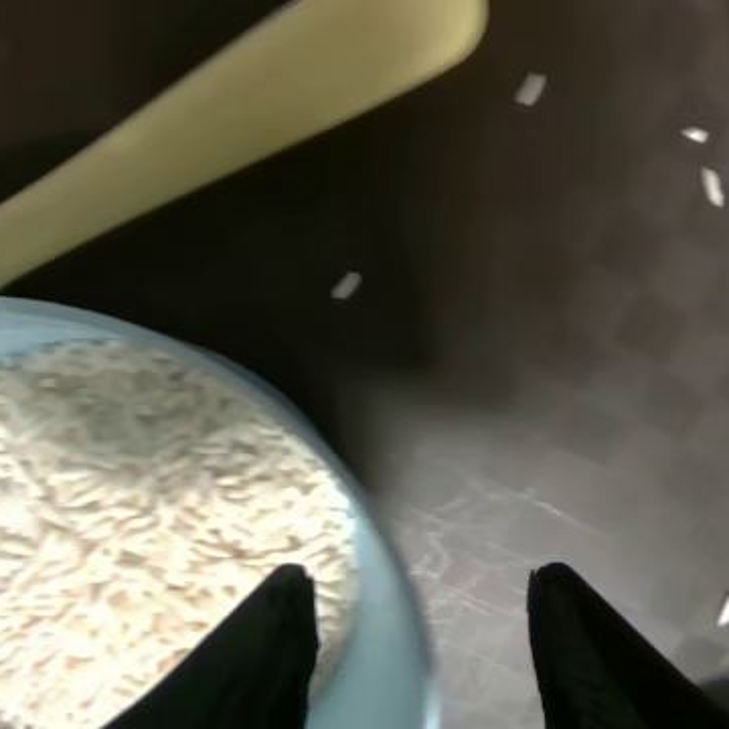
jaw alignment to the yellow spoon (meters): left by 0.014 / up by 0.071
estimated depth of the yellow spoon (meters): 0.119
